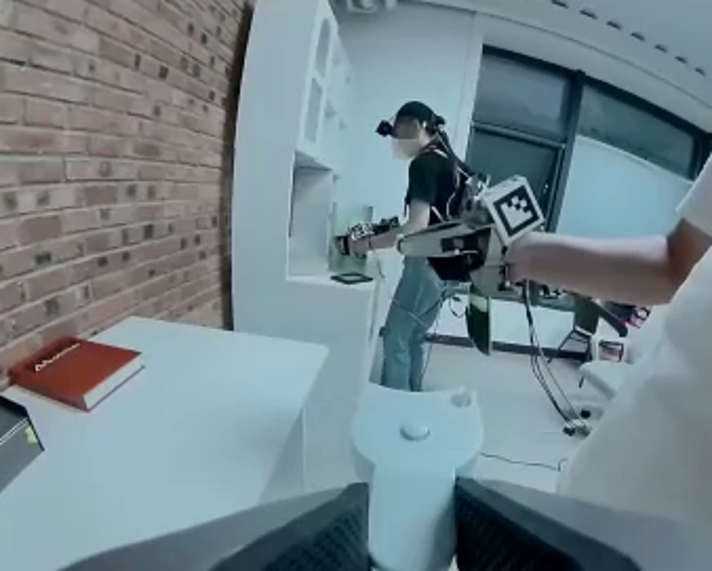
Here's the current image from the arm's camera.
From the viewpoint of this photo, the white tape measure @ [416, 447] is 10.9 cm away.
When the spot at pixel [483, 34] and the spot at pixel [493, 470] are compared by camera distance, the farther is the spot at pixel [483, 34].
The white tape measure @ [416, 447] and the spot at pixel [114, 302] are 97.9 cm apart.
